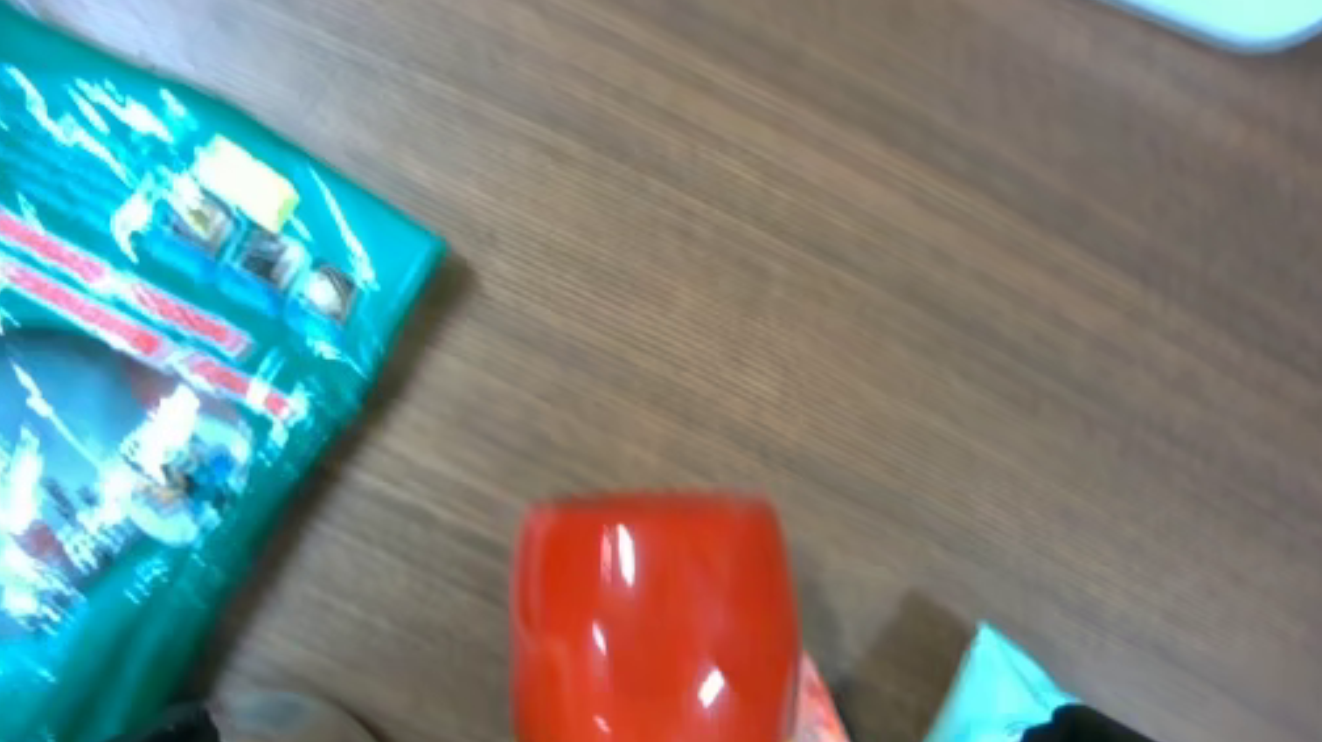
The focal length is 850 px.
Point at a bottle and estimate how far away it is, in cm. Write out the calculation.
Location: (654, 617)
Edge pixels: (515, 709), (793, 709)
Apparent size = 793 − 515 = 278 px
Physical size ≈ 5.4 cm
Distance from the camera = focal length × physical size ÷ apparent size = 850 × 5.4 ÷ 278 = 16.5 cm
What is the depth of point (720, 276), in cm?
24.6
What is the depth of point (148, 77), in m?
0.22
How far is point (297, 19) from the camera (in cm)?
23.7
